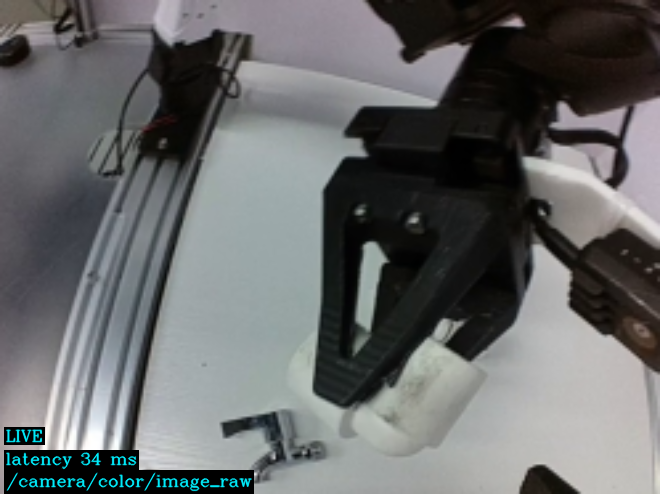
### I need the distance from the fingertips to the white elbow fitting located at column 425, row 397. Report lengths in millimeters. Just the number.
39

